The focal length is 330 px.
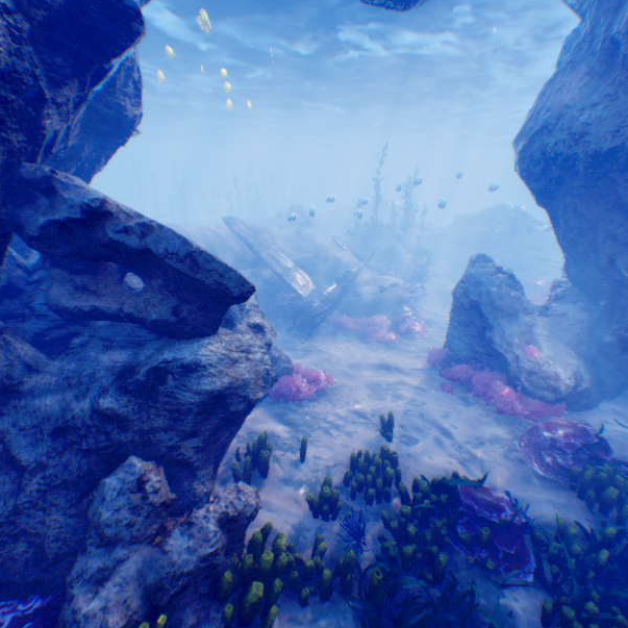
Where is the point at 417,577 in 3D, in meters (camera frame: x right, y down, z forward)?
(1.49, 3.80, 4.84)

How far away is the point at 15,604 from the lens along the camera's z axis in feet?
12.6

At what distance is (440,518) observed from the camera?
18.5ft

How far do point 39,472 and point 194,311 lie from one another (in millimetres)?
2749

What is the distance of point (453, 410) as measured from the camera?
8.92 m

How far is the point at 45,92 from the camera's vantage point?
4.27 metres

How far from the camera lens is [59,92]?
4558 millimetres

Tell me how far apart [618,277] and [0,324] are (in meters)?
13.1

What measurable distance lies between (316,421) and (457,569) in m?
4.07

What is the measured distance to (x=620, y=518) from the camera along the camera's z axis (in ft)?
18.8

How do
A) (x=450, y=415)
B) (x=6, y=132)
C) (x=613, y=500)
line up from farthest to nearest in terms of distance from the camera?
(x=450, y=415) → (x=613, y=500) → (x=6, y=132)

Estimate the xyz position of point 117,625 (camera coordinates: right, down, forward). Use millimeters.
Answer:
(-1980, 3135, 3417)

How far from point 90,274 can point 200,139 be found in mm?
58616

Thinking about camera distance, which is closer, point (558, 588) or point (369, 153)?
point (558, 588)

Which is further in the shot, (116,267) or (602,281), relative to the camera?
(602,281)

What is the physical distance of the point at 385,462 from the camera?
6.63 meters

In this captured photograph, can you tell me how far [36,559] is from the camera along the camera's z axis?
4.08 metres

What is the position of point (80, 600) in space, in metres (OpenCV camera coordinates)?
(-2.38, 2.93, 3.47)

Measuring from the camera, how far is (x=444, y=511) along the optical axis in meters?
5.75

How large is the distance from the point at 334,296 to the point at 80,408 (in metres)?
12.8

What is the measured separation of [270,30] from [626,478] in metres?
21.3

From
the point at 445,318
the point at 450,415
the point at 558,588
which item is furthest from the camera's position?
the point at 445,318
